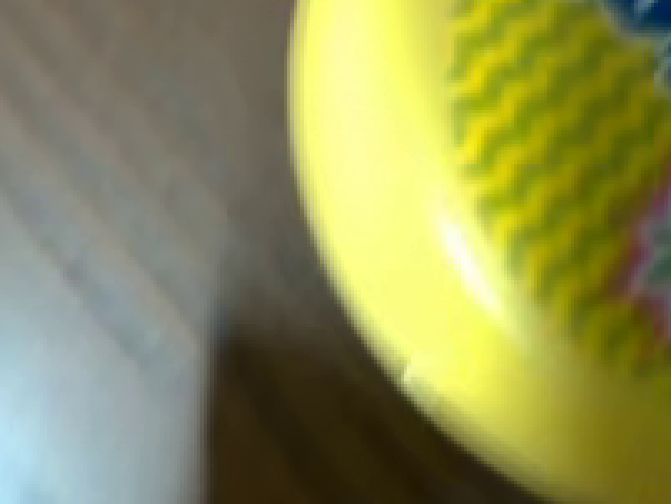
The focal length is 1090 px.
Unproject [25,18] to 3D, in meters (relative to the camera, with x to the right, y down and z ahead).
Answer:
(-0.042, -0.032, 0.152)

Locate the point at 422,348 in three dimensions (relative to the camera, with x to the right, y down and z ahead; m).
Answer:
(0.005, 0.005, 0.063)

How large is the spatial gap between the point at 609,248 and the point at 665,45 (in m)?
0.012

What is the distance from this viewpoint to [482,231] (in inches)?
2.31

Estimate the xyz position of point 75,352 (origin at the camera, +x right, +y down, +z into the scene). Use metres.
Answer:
(-0.034, 0.013, 0.151)

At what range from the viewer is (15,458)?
15.0cm

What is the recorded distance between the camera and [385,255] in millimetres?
63

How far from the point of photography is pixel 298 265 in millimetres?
150

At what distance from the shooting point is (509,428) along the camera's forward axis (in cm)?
6.2

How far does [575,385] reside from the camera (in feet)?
0.194

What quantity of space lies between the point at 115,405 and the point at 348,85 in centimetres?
9.7

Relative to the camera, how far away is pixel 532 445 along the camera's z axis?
2.42 inches

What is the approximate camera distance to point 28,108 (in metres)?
0.151

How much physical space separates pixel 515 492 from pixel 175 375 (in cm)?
4.8

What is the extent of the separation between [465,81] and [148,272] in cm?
9.8

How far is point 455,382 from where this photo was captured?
0.062 m

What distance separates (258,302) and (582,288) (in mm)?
95
